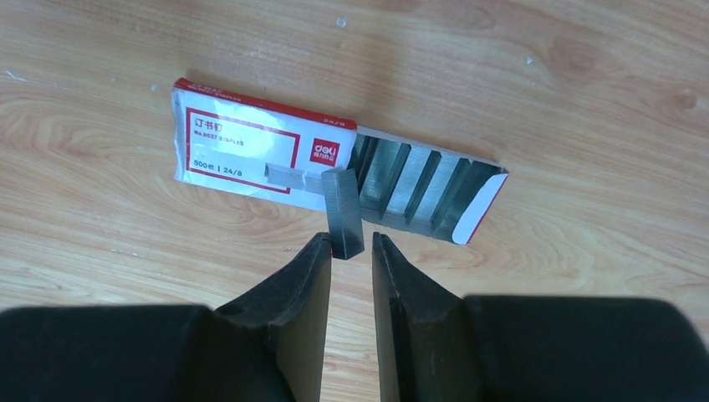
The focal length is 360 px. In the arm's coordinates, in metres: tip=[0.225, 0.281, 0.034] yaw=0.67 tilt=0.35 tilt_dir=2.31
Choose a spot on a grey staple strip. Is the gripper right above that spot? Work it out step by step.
Grey staple strip: at (338, 180)
Going straight down, the gripper lands at: (336, 242)
Offset right in the image: about 0.001 m
Offset up in the image: about 0.026 m
Image right, in the arm's axes = (cos(yaw), sin(yaw)) = (cos(0.67), sin(0.67)) = (0.784, 0.621)
Image up, in the arm's axes = (-sin(yaw), cos(yaw)) = (-0.621, 0.784)
Move = offset right * image right + offset up * image up = 0.001 * (0.784, 0.621) + 0.026 * (-0.621, 0.784) = (-0.015, 0.021) m
Goal = tip + move = (0.225, 0.281) + (-0.015, 0.021) = (0.210, 0.302) m
Length of the move = sqrt((-0.015)^2 + 0.021^2) = 0.026 m
Lined up (within 0.02 m)? 0.026 >= 0.02, so no
